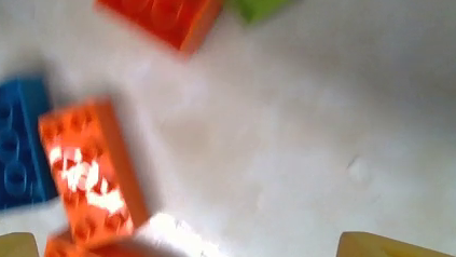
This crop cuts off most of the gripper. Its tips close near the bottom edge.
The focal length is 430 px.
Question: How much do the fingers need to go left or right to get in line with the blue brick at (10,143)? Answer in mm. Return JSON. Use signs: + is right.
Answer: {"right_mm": -86}

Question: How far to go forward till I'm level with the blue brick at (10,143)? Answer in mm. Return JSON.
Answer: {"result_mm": 109}

